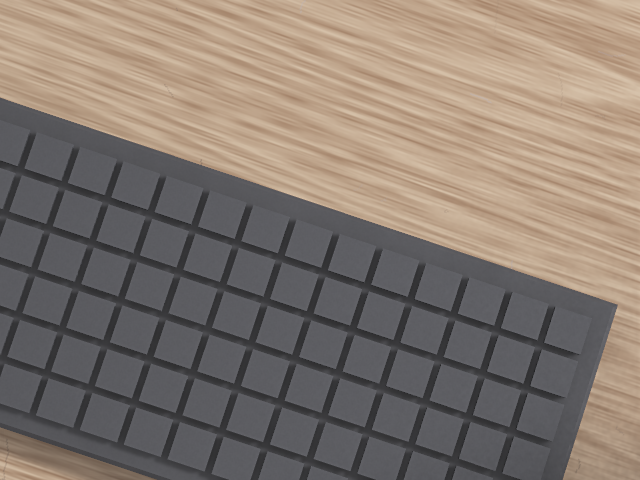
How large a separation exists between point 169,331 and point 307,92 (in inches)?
4.70

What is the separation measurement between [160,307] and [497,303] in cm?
14.0

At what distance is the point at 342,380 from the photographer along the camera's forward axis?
0.82m

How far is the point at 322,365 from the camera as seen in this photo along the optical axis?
0.82 metres

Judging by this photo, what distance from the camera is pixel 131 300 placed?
2.685 ft

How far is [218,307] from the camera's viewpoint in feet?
2.70

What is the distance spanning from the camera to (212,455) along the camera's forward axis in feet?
2.68

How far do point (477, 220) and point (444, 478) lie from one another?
112mm

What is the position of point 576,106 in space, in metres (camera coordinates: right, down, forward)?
(0.110, -0.057, 0.851)

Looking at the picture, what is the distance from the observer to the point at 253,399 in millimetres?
817

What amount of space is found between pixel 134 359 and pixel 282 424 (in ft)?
0.22

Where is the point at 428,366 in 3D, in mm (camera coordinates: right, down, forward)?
(45, 53, 821)

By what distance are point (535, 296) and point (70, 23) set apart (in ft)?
0.75

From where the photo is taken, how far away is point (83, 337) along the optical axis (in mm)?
819

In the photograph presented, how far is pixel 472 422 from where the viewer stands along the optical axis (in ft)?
2.69

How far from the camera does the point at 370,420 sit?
82.1cm

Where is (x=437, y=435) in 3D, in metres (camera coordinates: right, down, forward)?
(0.049, 0.081, 0.819)

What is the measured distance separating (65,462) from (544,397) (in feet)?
0.66
